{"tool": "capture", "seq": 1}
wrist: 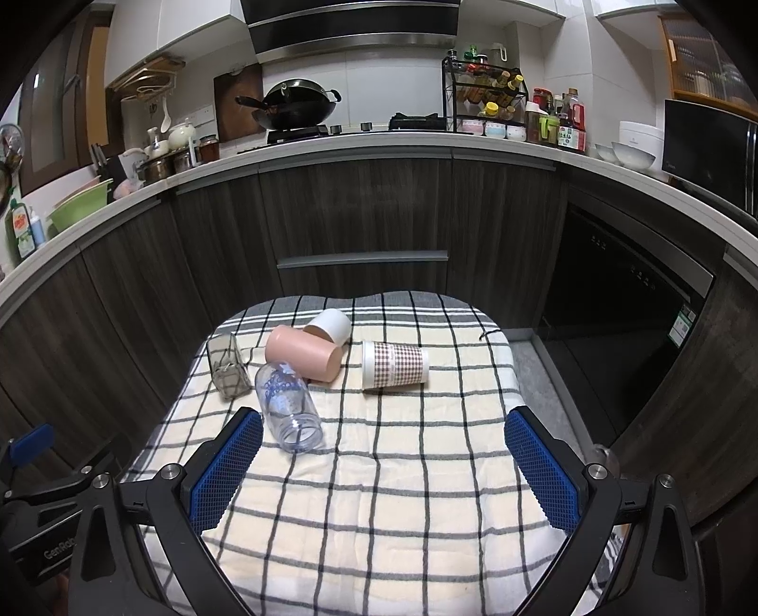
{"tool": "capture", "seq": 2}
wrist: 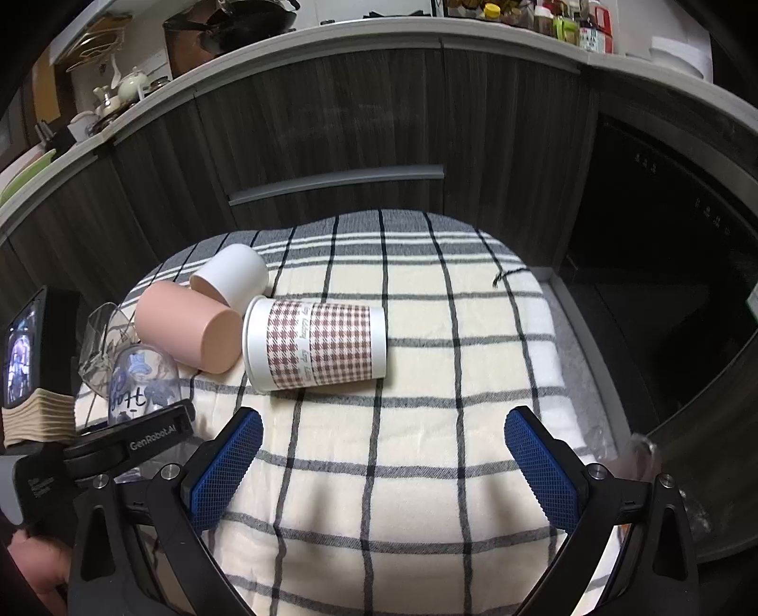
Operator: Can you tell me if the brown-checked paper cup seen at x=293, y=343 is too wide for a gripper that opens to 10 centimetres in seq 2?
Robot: No.
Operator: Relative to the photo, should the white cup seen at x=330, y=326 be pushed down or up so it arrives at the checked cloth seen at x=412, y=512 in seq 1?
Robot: Down.
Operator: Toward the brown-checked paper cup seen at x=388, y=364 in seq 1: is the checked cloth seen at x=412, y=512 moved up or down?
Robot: Up.
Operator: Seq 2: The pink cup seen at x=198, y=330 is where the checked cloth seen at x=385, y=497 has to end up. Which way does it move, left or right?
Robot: Left.
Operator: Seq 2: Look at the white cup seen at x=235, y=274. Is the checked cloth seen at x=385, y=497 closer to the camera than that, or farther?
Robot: Closer.
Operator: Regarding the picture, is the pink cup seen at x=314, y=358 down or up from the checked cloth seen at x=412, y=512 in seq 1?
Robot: Up.
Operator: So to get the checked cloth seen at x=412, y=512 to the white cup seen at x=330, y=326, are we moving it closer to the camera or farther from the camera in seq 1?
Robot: Farther.
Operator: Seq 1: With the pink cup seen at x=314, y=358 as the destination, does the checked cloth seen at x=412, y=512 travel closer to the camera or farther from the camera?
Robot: Farther.
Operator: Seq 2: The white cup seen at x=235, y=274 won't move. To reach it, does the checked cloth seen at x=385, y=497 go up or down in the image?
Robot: Up.
